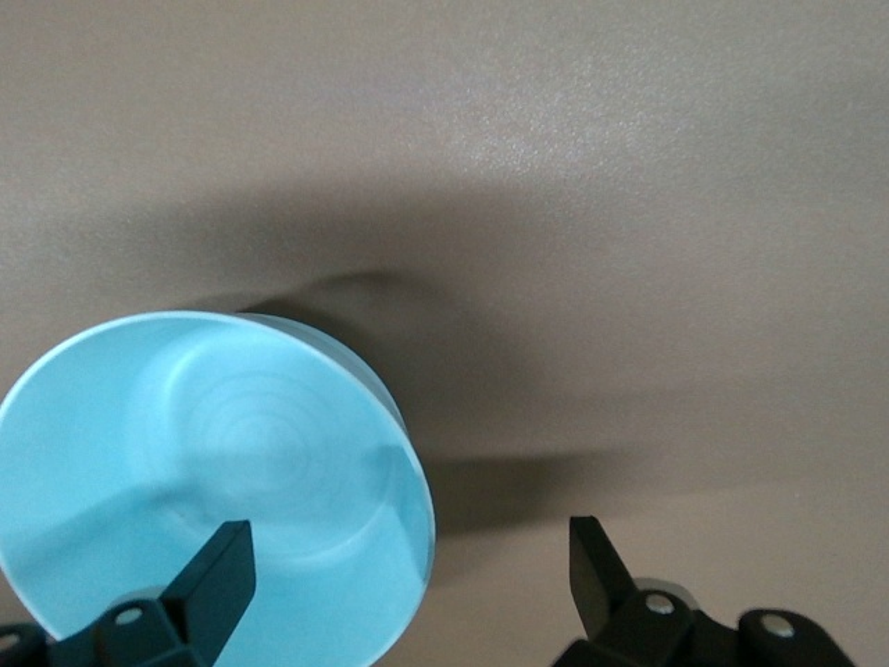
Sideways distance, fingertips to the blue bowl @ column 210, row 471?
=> 7.2cm to the left
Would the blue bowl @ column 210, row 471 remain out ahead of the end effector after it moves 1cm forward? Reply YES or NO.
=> YES
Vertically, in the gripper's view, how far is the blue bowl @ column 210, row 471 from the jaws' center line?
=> 0.9cm up
